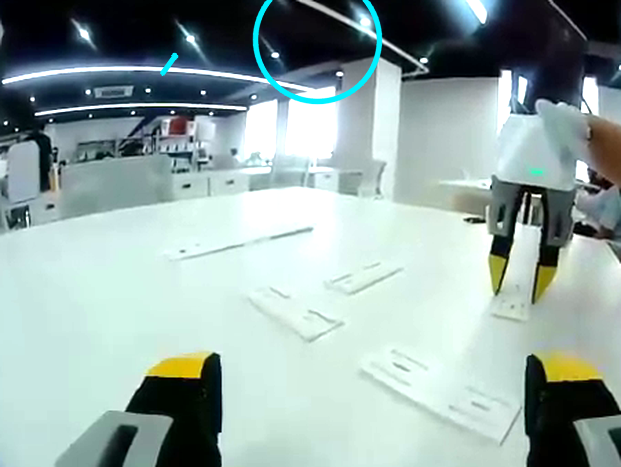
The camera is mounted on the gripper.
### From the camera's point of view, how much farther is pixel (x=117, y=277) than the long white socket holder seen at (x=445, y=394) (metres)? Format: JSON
{"estimate_m": 0.233}

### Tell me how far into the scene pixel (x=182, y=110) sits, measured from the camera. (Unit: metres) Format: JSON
{"estimate_m": 5.896}

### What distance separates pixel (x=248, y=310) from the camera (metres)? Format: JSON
{"estimate_m": 0.290}

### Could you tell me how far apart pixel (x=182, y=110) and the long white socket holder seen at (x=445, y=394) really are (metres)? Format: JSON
{"estimate_m": 7.175}

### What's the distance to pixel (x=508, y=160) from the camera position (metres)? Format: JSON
{"estimate_m": 0.192}

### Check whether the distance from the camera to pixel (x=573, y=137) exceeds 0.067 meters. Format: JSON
{"estimate": true}

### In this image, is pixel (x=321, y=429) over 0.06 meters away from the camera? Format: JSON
{"estimate": true}

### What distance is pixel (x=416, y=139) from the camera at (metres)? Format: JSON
{"estimate_m": 4.422}

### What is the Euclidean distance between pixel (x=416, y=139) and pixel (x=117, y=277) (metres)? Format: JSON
{"estimate_m": 4.799}

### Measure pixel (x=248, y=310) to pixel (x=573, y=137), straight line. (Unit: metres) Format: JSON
{"estimate_m": 0.341}

